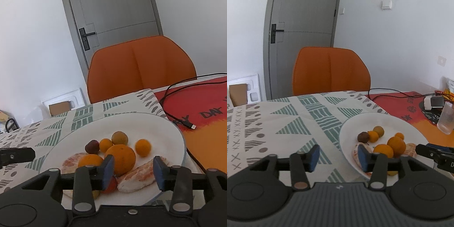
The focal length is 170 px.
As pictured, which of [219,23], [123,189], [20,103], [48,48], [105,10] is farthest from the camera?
[20,103]

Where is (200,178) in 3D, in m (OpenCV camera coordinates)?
(0.047, 0.036, 0.078)

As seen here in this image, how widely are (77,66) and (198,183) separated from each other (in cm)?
168.9

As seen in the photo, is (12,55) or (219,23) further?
(12,55)

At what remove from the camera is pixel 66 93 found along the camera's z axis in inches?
67.60

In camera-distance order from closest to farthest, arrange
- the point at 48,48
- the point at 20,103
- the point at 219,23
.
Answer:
the point at 219,23 → the point at 48,48 → the point at 20,103

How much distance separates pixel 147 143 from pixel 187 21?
43.88 inches

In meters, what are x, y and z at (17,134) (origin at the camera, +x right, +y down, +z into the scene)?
(-0.327, 0.067, 0.497)

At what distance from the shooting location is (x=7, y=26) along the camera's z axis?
138.4cm

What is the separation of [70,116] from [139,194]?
1.167 ft

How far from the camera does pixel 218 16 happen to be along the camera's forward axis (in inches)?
24.53

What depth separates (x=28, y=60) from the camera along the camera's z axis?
1.566 meters

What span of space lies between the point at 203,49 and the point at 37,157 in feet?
3.494

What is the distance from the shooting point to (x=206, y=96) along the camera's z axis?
367 millimetres

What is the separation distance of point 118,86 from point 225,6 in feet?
2.161

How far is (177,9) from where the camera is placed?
1.029 meters

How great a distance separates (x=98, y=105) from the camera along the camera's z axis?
1.600ft

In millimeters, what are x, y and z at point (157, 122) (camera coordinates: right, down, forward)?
(67, 14, 251)

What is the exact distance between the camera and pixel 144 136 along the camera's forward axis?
0.837 feet

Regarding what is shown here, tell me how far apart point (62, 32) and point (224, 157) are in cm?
170.0

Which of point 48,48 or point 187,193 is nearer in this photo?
point 187,193

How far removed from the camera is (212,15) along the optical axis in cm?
66.9
